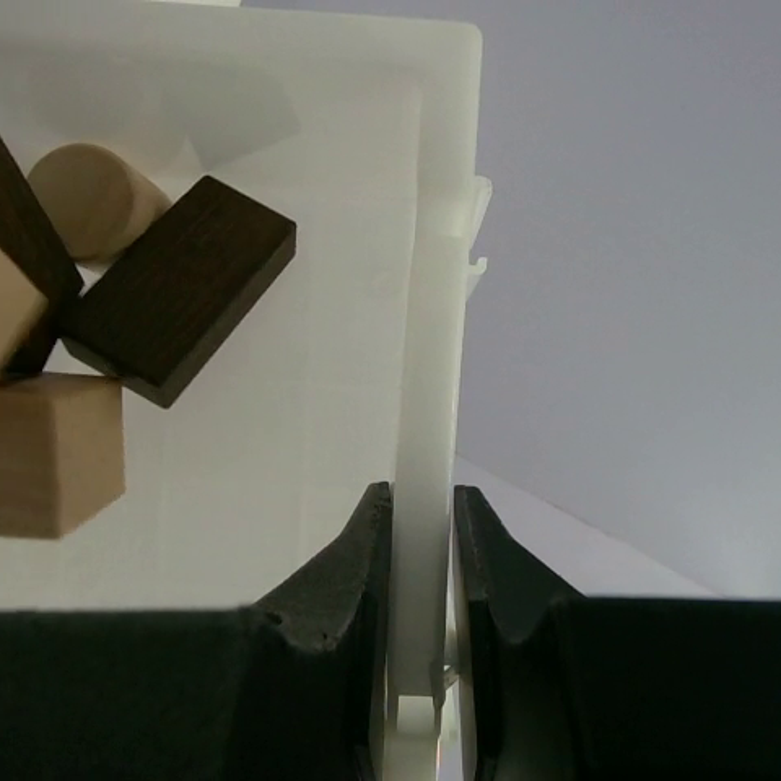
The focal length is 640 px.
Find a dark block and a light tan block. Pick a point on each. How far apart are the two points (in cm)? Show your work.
Dark block: pixel (171, 300), depth ≈ 13.9 cm
Light tan block: pixel (31, 467), depth ≈ 11.6 cm
Offset across the image ≈ 3.8 cm
Depth offset = 13.9 − 11.6 = 2.3 cm
Total distance = √(offset across the image² + depth offset²) = √(3.8² + 2.3²) = 4.4 cm
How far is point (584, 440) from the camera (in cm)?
41.1
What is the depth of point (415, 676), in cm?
11.0
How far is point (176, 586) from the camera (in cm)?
18.4
